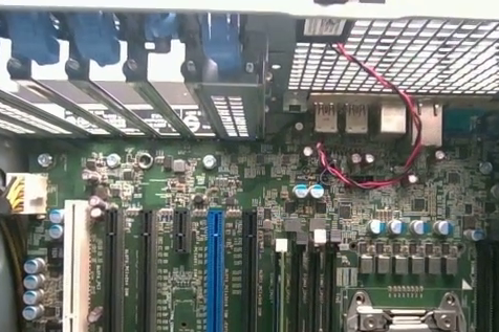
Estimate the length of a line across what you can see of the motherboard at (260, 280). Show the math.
True size: about 27.2 cm
Edge pixels: (28, 300), (476, 262)
Apparent size = sqrt((476 - 28)^2 + (300 - 262)^2) = 450 px
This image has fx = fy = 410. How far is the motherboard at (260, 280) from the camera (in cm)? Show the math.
Depth = focal length * true size / apparent size = 410 * 27.2 / 450 = 24.8 cm
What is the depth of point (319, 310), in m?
0.25
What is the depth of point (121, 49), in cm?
14.2
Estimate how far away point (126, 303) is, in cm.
25.1
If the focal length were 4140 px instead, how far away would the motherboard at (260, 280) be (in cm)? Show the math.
Depth = focal length * true size / apparent size = 4140 * 27.2 / 450 = 250.2 cm
